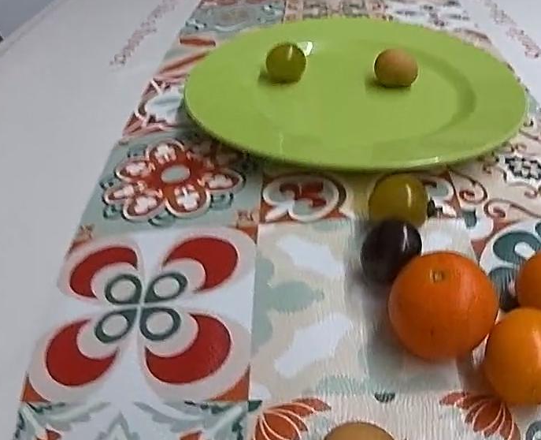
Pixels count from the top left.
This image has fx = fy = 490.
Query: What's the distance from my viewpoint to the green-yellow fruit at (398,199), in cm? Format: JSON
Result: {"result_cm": 20.5}
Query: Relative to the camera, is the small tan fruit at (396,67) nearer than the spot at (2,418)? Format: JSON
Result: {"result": false}
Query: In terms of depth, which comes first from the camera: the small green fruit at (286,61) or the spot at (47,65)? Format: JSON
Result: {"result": "small green fruit at (286,61)"}
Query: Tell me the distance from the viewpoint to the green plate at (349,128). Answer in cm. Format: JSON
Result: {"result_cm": 27.8}
